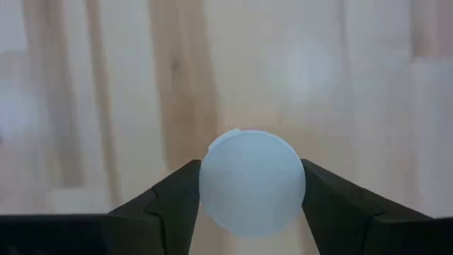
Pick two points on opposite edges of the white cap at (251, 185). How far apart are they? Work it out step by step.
Real size ≈ 4.4 cm
Edge pixels: (248, 235), (256, 130)
Size in pixels = sqrt((256 - 248)^2 + (235 - 130)^2) = 105 px
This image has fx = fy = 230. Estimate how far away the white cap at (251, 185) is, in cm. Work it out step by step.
Depth = focal length * real size / size in pixels = 230 * 4.4 / 105 = 9.6 cm
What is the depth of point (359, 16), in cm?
15.7
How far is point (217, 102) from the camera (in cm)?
16.1
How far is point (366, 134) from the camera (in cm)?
16.1
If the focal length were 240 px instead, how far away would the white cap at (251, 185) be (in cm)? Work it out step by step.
Depth = focal length * real size / size in pixels = 240 * 4.4 / 105 = 10.1 cm
